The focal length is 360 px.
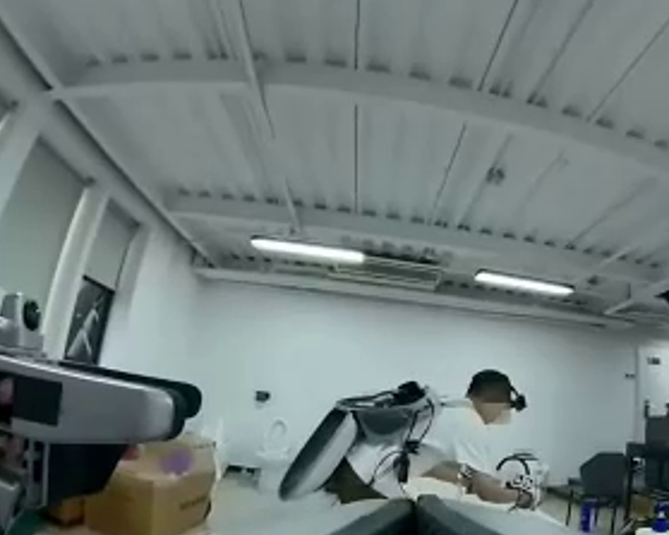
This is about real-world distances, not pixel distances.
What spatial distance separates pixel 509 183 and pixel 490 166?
29.4cm

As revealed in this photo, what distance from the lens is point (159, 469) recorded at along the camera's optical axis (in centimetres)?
241.4

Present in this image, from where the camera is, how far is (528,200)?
306.0cm

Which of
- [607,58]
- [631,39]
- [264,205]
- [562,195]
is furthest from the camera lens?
[264,205]

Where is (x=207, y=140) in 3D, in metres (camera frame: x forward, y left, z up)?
(3.192, 1.136, 1.123)

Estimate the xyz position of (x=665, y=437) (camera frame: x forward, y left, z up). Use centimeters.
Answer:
(288.6, -390.7, -198.9)

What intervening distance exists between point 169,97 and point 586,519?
3.79m

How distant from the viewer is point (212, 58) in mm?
2348

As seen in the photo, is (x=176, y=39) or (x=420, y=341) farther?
(x=420, y=341)

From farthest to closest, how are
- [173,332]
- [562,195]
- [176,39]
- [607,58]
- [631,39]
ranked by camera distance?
[173,332] → [562,195] → [176,39] → [607,58] → [631,39]

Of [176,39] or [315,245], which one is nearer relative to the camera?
[176,39]

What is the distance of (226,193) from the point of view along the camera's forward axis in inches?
158.63

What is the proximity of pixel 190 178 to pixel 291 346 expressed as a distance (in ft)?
8.41

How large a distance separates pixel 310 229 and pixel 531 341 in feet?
11.89

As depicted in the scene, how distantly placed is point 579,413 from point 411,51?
5301 millimetres

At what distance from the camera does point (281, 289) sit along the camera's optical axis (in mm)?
5371

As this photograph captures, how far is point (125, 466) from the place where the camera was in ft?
7.53

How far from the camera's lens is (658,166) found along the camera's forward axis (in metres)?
1.93

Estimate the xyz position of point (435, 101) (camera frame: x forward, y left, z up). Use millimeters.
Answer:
(2127, -590, 1047)

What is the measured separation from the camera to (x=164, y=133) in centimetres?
315.6

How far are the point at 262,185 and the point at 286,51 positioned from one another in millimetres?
1698

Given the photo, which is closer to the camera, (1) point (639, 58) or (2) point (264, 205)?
(1) point (639, 58)

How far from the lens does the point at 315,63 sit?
2.26m
